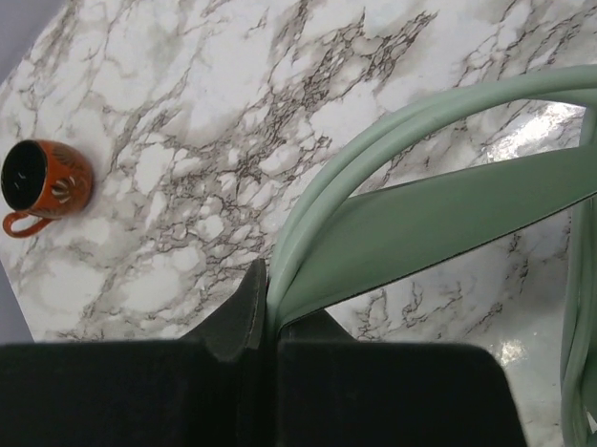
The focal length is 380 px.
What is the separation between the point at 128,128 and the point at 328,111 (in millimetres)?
224

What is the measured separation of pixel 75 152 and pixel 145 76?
0.360ft

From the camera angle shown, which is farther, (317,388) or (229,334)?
(229,334)

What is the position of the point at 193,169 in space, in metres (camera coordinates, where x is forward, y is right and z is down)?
(0.366, -0.103, -0.053)

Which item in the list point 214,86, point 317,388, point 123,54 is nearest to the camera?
point 317,388

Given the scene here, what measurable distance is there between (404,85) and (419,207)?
0.732 feet

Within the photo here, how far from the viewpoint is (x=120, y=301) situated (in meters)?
0.397

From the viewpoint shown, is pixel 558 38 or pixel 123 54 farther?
pixel 123 54

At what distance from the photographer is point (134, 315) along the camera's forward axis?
390 millimetres

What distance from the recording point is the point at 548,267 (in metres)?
0.253

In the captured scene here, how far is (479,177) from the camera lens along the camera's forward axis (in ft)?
0.342

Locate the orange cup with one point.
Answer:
(43, 181)

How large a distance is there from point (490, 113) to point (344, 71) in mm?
119

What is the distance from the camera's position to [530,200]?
9.4cm

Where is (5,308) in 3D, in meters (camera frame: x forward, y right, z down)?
(0.471, -0.375, 0.109)

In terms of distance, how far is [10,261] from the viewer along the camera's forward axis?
0.469 m

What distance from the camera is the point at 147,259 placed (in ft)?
1.263

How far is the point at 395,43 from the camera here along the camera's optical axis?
0.297m

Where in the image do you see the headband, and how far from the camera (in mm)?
(450,220), 96 mm
